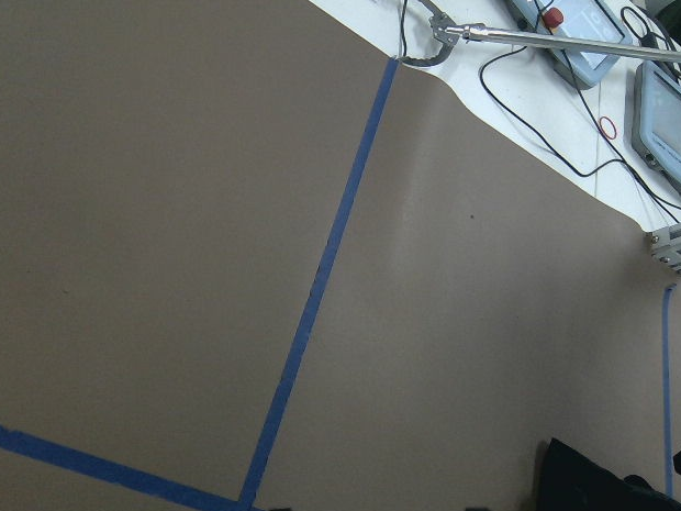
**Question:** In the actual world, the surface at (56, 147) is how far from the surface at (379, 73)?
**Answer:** It comes to 0.279 m.

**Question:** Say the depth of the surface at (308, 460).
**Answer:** 0.327 m or so.

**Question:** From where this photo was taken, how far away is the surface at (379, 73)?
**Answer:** It's 0.469 m away.

